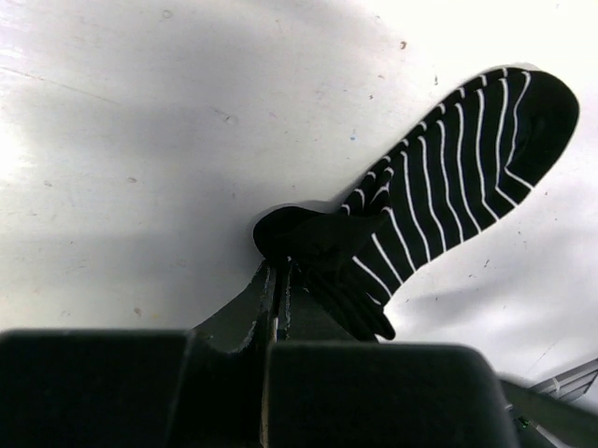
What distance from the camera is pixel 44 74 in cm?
9.2

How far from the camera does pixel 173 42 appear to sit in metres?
0.103

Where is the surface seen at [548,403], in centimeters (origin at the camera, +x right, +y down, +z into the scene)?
(10.4, 7.3, 15.0)

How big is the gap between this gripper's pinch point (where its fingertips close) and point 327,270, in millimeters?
27

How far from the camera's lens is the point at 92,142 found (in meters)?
0.104

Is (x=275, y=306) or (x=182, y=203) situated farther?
(x=182, y=203)

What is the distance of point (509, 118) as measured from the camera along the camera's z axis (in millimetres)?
186

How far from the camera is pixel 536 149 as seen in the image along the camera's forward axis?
20.6 cm

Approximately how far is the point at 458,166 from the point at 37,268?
0.182 metres

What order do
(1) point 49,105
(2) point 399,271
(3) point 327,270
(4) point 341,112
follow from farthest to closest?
(2) point 399,271 > (3) point 327,270 > (4) point 341,112 > (1) point 49,105

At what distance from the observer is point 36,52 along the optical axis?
0.295 feet

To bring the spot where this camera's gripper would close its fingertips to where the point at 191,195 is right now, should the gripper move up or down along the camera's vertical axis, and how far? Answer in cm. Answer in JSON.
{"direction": "up", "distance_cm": 2.8}

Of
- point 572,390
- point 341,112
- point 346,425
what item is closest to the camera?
point 346,425

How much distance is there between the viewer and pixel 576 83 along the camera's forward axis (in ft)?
0.685

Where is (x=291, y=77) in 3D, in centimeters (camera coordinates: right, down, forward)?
(-0.2, -5.1, 12.5)

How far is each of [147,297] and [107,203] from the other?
0.040 m

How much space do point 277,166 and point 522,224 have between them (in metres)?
0.201

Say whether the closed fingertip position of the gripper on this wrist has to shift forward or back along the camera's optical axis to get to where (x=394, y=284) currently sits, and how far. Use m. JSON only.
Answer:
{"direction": "forward", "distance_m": 0.050}

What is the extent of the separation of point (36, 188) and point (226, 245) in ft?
0.208

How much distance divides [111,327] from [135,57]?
92 mm

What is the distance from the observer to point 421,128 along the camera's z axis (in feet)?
0.539

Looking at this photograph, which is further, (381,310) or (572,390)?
(572,390)

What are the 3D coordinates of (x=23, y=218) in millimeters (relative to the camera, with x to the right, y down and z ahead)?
(-79, -2, 104)

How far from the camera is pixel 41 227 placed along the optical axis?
0.351 ft

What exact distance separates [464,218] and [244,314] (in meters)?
0.159

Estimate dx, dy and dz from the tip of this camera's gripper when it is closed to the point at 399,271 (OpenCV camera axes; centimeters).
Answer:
(6.1, 0.7, 4.8)

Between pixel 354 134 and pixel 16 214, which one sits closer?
pixel 16 214
